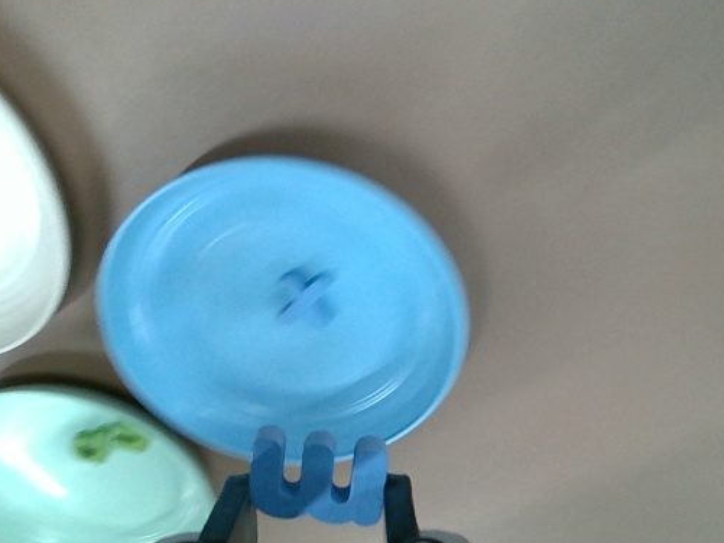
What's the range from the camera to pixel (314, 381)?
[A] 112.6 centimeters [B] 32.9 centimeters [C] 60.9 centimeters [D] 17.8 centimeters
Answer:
[B]
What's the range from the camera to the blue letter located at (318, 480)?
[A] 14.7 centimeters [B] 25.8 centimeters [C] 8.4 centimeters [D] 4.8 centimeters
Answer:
[A]
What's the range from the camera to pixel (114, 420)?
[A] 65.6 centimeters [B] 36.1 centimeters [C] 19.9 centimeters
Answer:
[B]
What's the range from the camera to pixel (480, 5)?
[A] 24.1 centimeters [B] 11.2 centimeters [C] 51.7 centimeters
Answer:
[A]
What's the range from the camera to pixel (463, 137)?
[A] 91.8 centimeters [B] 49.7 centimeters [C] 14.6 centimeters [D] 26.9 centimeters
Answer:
[D]
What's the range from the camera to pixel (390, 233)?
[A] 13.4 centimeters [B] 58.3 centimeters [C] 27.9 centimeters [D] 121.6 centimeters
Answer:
[C]
